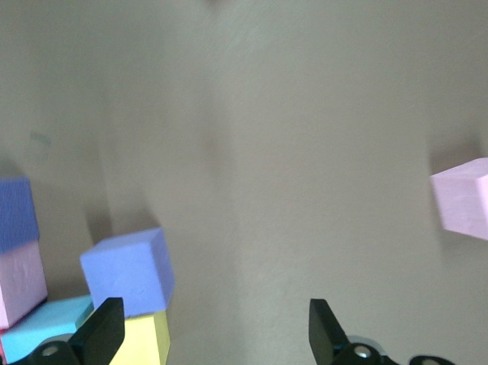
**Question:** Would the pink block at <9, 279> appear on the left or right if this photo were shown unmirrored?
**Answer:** left

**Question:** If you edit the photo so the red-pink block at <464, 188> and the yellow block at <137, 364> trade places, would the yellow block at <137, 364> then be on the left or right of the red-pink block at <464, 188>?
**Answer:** right

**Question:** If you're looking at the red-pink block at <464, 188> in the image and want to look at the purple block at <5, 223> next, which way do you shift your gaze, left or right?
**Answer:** left

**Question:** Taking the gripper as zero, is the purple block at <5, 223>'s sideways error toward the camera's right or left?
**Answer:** left

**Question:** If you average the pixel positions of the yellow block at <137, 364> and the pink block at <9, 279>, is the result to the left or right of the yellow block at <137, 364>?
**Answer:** left

